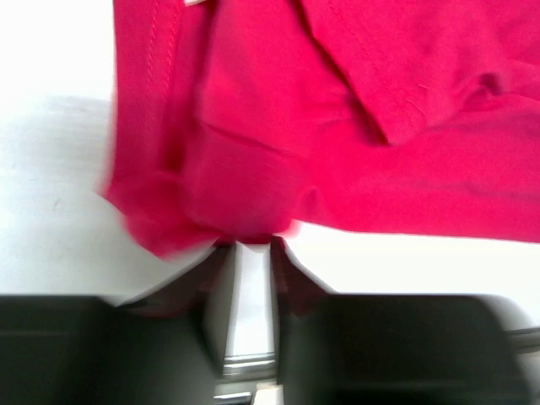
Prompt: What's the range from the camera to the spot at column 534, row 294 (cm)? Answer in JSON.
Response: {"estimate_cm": 30.1}

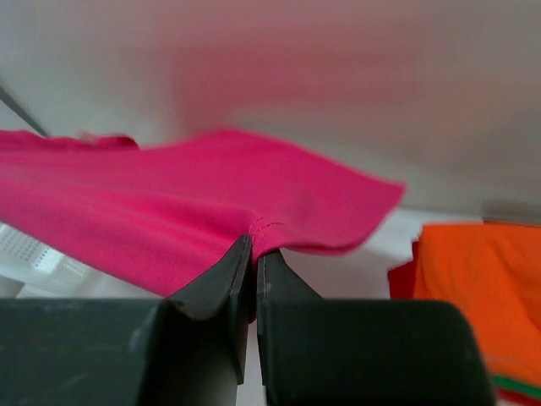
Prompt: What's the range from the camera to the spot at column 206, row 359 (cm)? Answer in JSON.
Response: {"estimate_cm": 5.6}

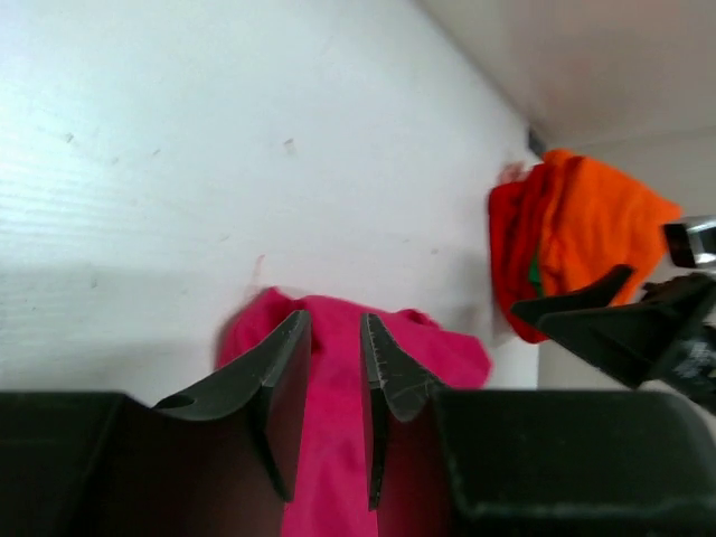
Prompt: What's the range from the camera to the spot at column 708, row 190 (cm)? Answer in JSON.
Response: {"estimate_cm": 64.5}

